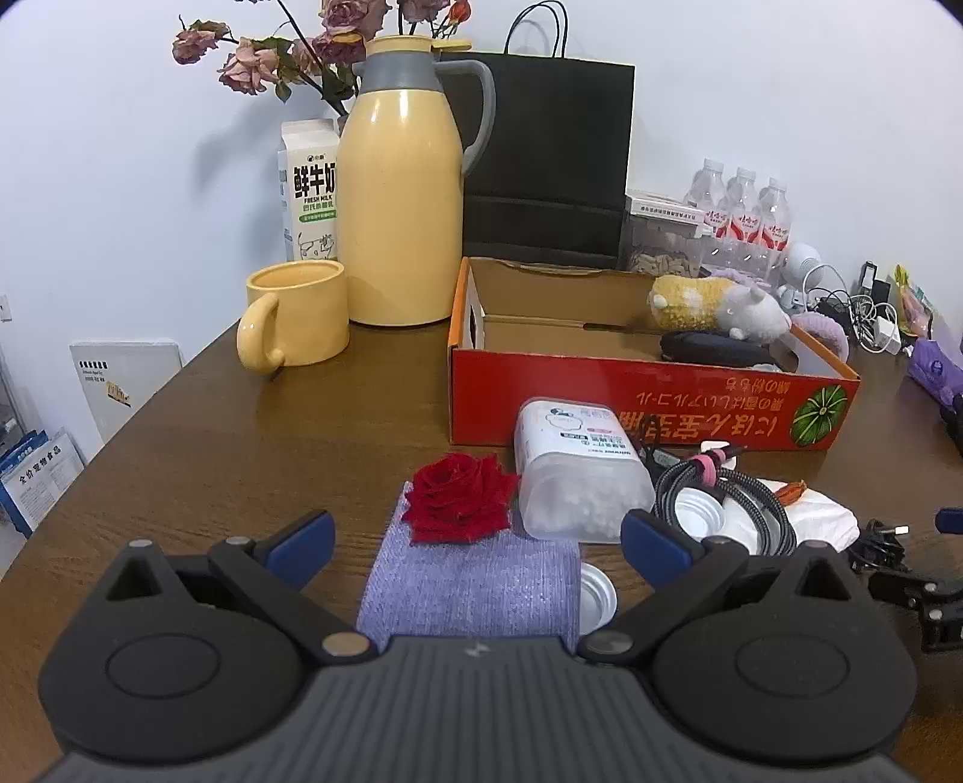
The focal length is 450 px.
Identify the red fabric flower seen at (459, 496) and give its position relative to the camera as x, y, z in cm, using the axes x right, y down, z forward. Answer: (-0.9, 4.5, 21.1)
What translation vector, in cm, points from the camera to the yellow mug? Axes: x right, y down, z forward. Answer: (-15.8, -7.2, 36.4)
